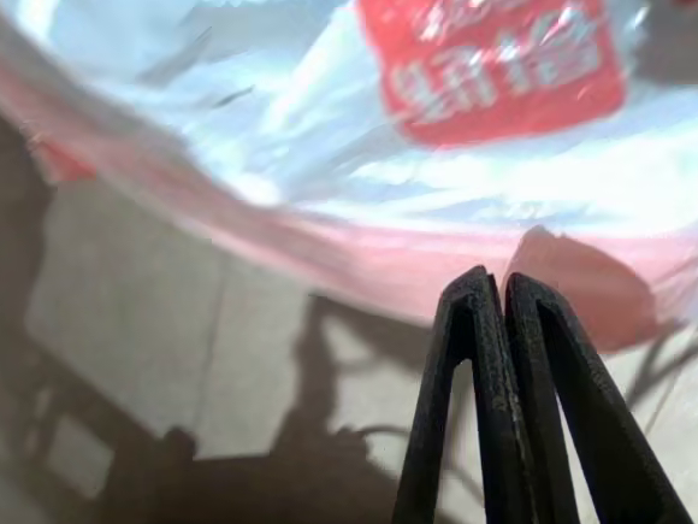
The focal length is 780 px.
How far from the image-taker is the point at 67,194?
2.111ft

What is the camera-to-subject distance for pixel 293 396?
55.6cm

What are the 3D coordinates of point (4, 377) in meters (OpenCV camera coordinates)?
(-0.311, 0.108, 0.747)

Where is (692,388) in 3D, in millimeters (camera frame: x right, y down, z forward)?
(186, 68, 398)

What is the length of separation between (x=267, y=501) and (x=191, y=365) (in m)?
0.119

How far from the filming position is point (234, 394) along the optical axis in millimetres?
588

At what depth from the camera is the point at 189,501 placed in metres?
0.645

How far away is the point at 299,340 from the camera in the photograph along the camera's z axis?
54.1 centimetres

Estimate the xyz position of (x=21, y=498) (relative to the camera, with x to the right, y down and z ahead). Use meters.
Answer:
(-0.316, 0.231, 0.784)

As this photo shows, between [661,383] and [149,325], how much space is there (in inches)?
15.30

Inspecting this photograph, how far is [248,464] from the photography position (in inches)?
23.46

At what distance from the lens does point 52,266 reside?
67.4cm

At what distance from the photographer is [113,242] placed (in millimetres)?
625

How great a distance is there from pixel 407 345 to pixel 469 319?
37.9cm

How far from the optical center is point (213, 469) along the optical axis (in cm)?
61.8
